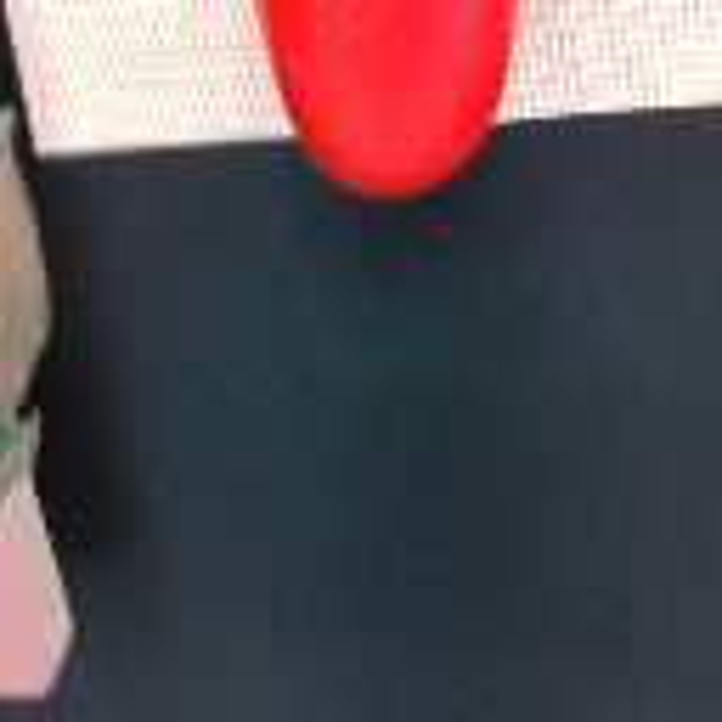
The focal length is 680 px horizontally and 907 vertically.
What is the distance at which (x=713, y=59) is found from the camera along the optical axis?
0.460ft

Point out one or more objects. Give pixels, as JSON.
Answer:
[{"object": "tomato", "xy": [386, 87]}, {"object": "dark tabletop", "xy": [397, 454]}]

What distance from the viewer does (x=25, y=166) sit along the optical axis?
14.2 centimetres
